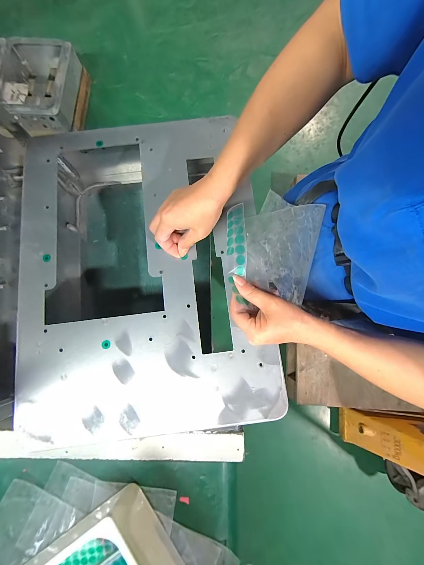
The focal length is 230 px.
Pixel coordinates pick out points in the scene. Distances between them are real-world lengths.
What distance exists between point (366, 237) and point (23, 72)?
195.8 centimetres

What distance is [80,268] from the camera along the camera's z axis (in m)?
0.448

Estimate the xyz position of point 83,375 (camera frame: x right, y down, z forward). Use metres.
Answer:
(-0.168, 0.122, 0.300)

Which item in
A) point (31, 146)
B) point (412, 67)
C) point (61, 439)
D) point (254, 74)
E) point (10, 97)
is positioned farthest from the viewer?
point (254, 74)

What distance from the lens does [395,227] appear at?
0.185 metres

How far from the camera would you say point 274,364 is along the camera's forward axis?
11.86 inches

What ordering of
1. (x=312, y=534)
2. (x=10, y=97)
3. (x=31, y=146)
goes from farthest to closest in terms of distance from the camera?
1. (x=10, y=97)
2. (x=312, y=534)
3. (x=31, y=146)

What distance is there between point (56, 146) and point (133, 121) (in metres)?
1.306

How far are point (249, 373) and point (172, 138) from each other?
378mm

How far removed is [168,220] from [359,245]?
0.210 meters

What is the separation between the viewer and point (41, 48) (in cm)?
125.9

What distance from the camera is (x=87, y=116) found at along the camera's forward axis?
1.292 metres

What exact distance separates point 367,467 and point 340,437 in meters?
0.166

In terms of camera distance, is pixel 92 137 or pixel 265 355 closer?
pixel 265 355

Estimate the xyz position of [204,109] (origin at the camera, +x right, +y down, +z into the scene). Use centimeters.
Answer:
(-4.7, -107.3, 141.5)

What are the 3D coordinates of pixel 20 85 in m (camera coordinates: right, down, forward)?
(-1.054, -1.081, 1.257)

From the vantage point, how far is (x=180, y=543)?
0.367 metres

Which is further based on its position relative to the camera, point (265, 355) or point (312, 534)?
point (312, 534)

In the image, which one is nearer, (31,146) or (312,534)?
(31,146)

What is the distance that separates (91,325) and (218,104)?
162.9 centimetres

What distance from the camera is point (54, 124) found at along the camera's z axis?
3.901 feet

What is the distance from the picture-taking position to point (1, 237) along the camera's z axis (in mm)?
446

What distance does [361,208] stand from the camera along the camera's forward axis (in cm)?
21.9
